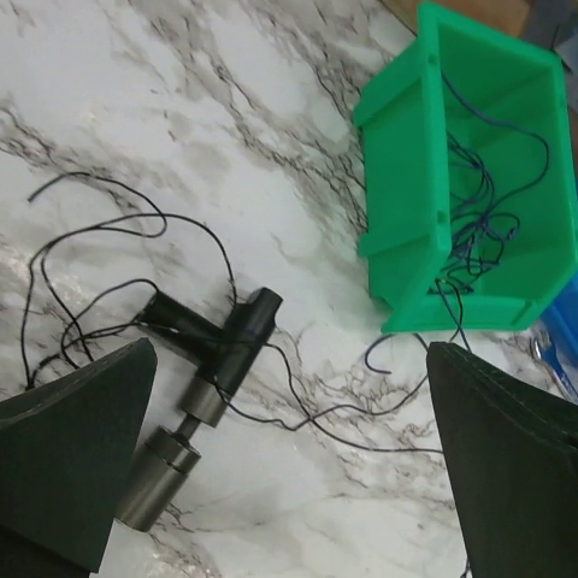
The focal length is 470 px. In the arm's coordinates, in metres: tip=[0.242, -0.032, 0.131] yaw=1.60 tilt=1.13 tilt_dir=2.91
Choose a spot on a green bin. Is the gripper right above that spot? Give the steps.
Green bin: pixel (512, 81)
Spot straight below the gripper: (204, 364)
Gap right in the image ≈ 0.187 m
Gap up in the image ≈ 0.190 m
Image right, in the arm's axes = (cos(yaw), sin(yaw)) = (cos(1.60), sin(1.60)) = (-0.029, 1.000)
Image up, in the arm's axes = (-sin(yaw), cos(yaw)) = (-1.000, -0.029)
Move = gap right × image right + gap up × image up = 0.187 × (-0.029, 1.000) + 0.190 × (-1.000, -0.029) = (-0.195, 0.181) m
Goal = tip + move = (0.242, -0.032) + (-0.195, 0.181) = (0.047, 0.149) m
Length of the move = √((-0.195)² + 0.181²) = 0.266 m
Lined up (within 0.02 m)? 0.266 ≥ 0.02, so no
